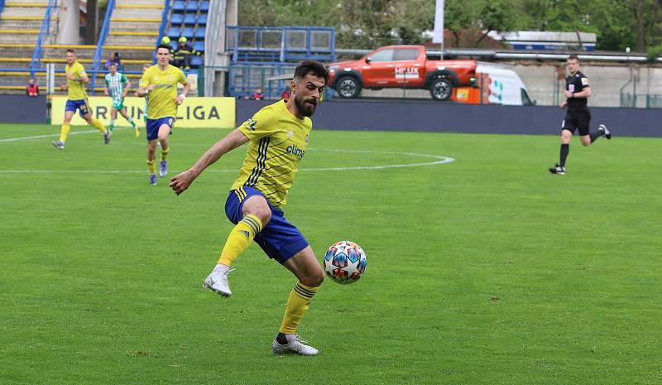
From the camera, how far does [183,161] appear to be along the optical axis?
77.5 ft

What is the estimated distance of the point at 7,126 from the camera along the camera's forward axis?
1491 inches

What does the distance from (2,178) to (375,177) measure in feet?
21.9

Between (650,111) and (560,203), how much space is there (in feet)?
85.6

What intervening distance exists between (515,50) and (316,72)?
7225 cm

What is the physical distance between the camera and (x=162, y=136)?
18531mm

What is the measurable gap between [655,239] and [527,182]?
7167 mm

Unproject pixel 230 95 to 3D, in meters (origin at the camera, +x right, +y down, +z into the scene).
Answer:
(-4.00, -3.85, 44.22)

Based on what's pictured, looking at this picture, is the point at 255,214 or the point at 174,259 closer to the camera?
the point at 255,214

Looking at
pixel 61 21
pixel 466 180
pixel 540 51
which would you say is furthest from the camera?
pixel 540 51

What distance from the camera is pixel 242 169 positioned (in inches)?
296

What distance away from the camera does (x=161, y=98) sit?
62.1ft

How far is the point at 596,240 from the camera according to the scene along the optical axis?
12.9 meters

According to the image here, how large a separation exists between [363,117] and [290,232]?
34153 millimetres

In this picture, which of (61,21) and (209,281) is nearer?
(209,281)

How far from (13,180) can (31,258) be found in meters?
8.34

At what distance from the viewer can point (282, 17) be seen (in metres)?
73.6

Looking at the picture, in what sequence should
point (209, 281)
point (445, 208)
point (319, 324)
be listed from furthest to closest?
point (445, 208) → point (319, 324) → point (209, 281)

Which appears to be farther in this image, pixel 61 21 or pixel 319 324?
pixel 61 21

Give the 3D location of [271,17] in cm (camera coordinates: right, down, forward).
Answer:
(-392, -1140, 7269)

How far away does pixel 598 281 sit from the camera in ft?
33.3

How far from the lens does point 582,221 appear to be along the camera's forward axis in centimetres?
1469

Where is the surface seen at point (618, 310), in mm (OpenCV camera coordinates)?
(2285, 940, 8844)
